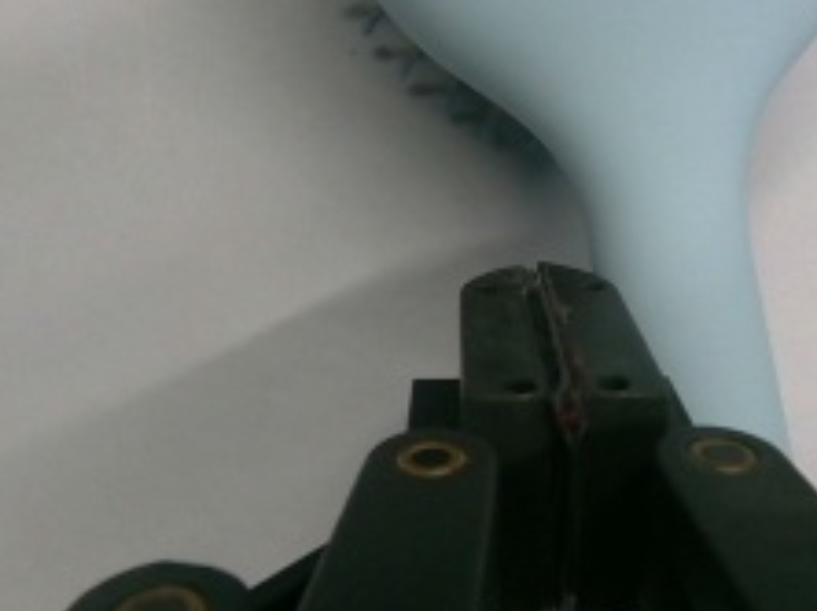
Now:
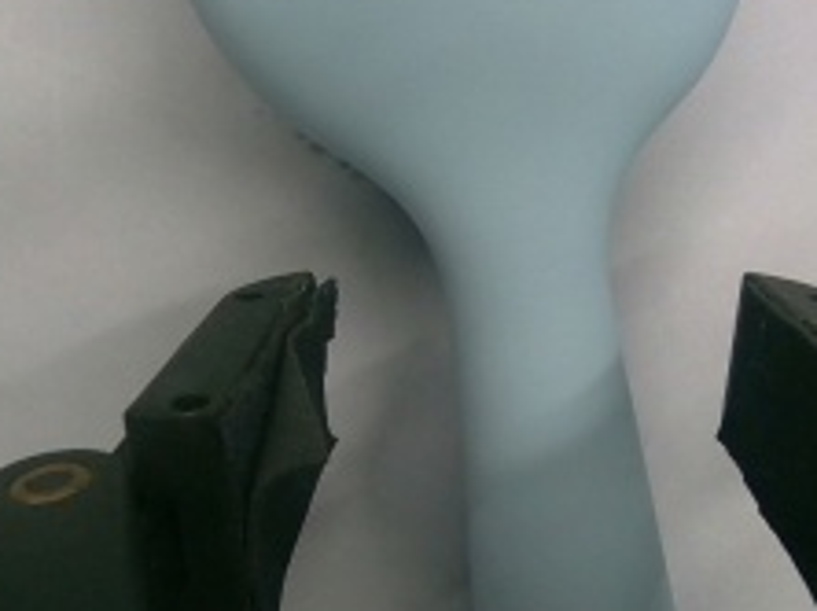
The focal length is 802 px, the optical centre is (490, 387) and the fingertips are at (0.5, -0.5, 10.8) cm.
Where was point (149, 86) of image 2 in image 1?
[245, 24]
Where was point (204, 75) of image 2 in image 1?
[306, 14]
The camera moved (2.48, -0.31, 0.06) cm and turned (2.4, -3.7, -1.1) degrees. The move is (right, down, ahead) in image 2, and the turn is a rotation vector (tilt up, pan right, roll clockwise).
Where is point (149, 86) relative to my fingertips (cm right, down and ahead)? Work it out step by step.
Same point in image 1: (245, 24)
Lens distortion: small
Without the rotation = (245, 24) rotated by (-2.4, 3.7, 1.1) degrees = (311, 65)
Disparity in x = 311 - 149 = 162 px
Pixels from centre = 311 - 490 = -179 px
Depth = (focal length * move right - pixels from centre * move ahead) / disparity = (802 * 2.48 - (-179) * 0.06) / 162 = (1988.96 - (-10.74)) / 162 = 1999.7 / 162 = 12.3 cm
Right of the camera = (x - centre x) * depth / focal length = (149 - 490) * 12.3 / 802 = -5.2 cm
Down from the camera = (y - centre y) * depth / focal length = (86 - 387) * 12.3 / 802 = -4.6 cm
From the fingertips = (right, down, depth) - fingertips = (-5.2, -4.6, 12.3) - (0.5, -0.5, 10.8) = (-5.7, -4.1, 1.5) cm
Is that point where the fingertips would close? no
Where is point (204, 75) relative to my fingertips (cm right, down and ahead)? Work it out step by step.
Same point in image 1: (306, 14)
Lens distortion: small
Without the rotation = (306, 14) rotated by (-2.4, 3.7, 1.1) degrees = (369, 55)
Disparity in x = 369 - 204 = 165 px
Pixels from centre = 369 - 490 = -121 px
Depth = (focal length * move right - pixels from centre * move ahead) / disparity = (802 * 2.48 - (-121) * 0.06) / 165 = (1988.96 - (-7.26)) / 165 = 1996.22 / 165 = 12.1 cm
Right of the camera = (x - centre x) * depth / focal length = (204 - 490) * 12.1 / 802 = -4.3 cm
Down from the camera = (y - centre y) * depth / focal length = (75 - 387) * 12.1 / 802 = -4.7 cm
From the fingertips = (right, down, depth) - fingertips = (-4.3, -4.7, 12.1) - (0.5, -0.5, 10.8) = (-4.8, -4.2, 1.3) cm
Is that point where the fingertips would close? no
